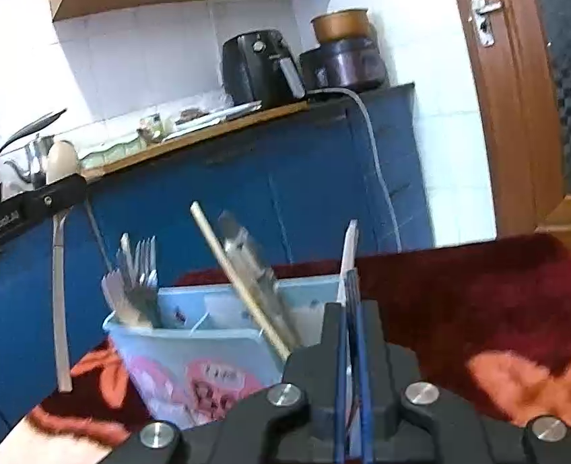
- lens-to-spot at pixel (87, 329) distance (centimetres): 78.5
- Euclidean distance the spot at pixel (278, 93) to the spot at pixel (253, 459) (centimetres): 131.7
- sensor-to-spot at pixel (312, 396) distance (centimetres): 8.2
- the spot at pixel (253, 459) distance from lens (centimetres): 6.5
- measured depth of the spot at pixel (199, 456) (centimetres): 7.1
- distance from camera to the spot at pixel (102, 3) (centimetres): 109.4
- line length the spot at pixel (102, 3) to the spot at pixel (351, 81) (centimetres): 92.4
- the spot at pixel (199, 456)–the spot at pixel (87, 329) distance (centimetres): 83.6
